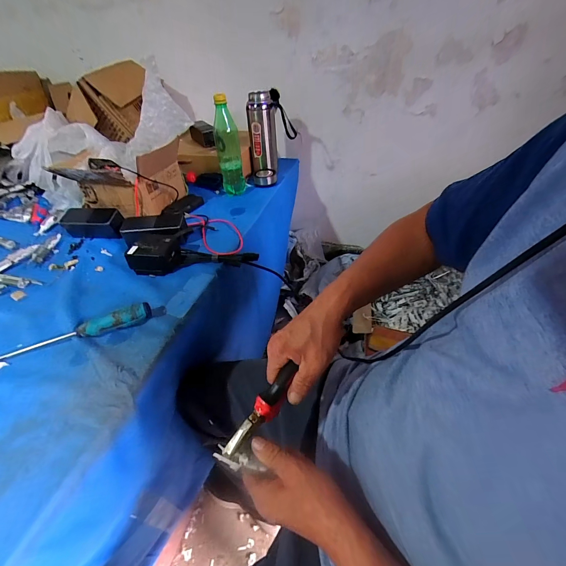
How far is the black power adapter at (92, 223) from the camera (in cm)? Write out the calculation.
Opposite edges: (60, 221), (123, 222)
Real span: about 14.5 cm
Span in the image = sqrt((123 - 60)^2 + (222 - 221)^2) = 63 px
Focal length: about 290 px
Depth = focal length * real span / span in the image = 290 * 14.5 / 63 = 66.7 cm
